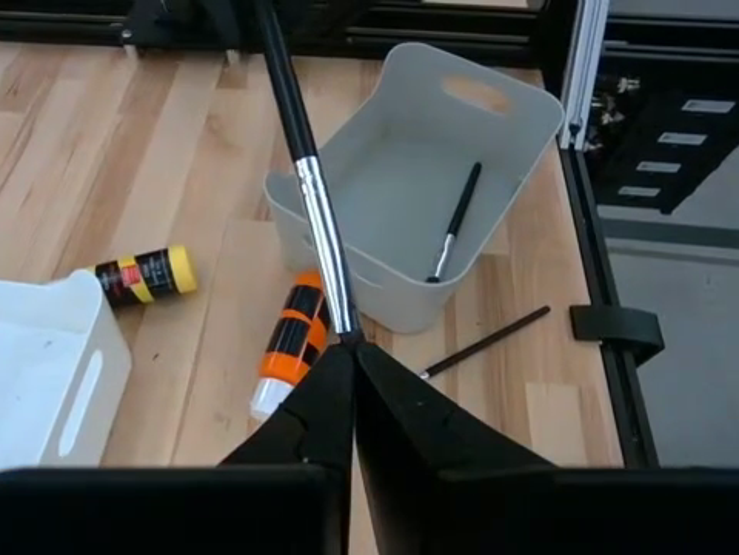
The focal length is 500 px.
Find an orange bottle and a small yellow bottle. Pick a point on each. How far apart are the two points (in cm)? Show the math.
Orange bottle: at (296, 333), depth ≈ 31.2 cm
Small yellow bottle: at (143, 278), depth ≈ 33.8 cm
Gap across the image ≈ 11.0 cm
Depth gap = 33.8 - 31.2 = 2.6 cm
Straight-line distance = sqrt(gap across the image^2 + depth gap^2) = sqrt(11.0^2 + 2.6^2) = 11.3 cm
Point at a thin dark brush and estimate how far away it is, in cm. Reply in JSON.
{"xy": [308, 184], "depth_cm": 11.3}
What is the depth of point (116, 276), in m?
0.34
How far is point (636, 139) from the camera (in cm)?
54.0
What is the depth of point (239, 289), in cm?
36.8
